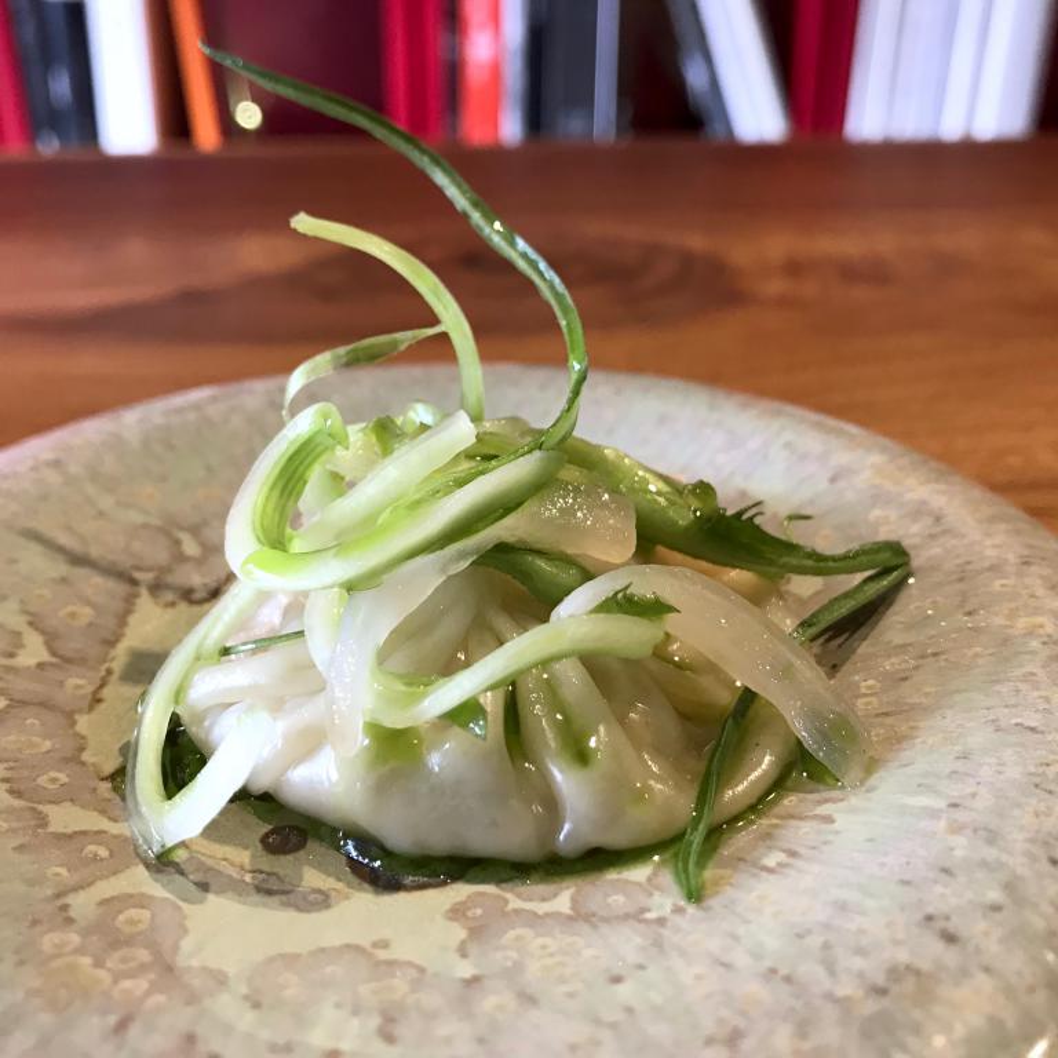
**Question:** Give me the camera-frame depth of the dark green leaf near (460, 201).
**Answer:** Approximately 18.1 cm

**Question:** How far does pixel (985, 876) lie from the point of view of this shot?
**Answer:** Approximately 15.0 cm

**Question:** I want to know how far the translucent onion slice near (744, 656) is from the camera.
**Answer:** Approximately 17.7 cm

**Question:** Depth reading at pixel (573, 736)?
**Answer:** Approximately 18.0 cm

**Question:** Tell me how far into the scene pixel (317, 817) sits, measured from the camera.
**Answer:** Approximately 18.2 cm

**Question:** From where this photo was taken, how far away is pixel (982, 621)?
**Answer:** Approximately 18.5 cm

